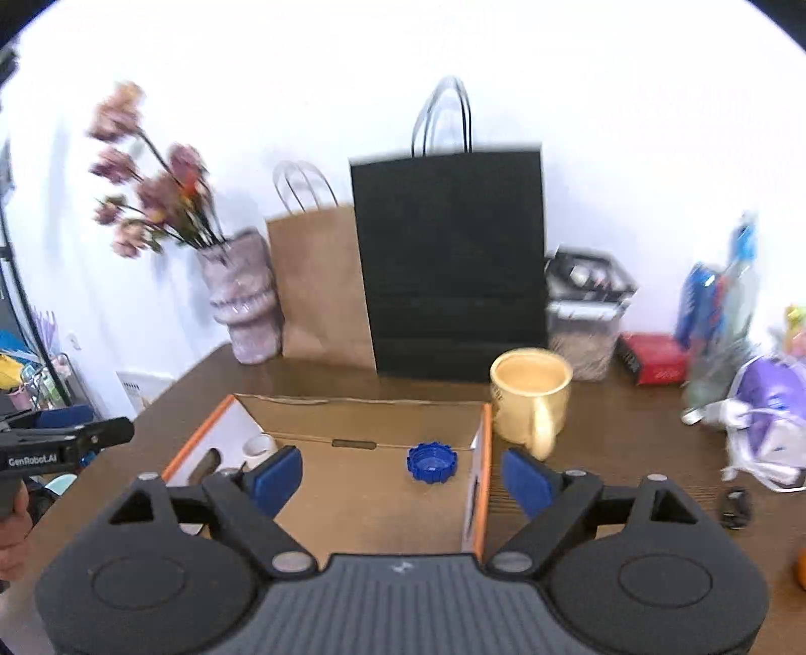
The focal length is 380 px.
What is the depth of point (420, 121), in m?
0.48
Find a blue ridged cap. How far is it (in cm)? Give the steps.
Pixel: (429, 462)
Opposite edges: (406, 462), (456, 462)
Apparent size = 456 - 406 = 50 px
Real size ≈ 5.4 cm
Distance = focal length × real size / apparent size = 380 × 5.4 / 50 = 41.0 cm
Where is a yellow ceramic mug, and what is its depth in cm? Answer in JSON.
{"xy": [530, 378], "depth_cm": 45.5}
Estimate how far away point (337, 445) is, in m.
0.46
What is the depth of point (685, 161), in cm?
37.6
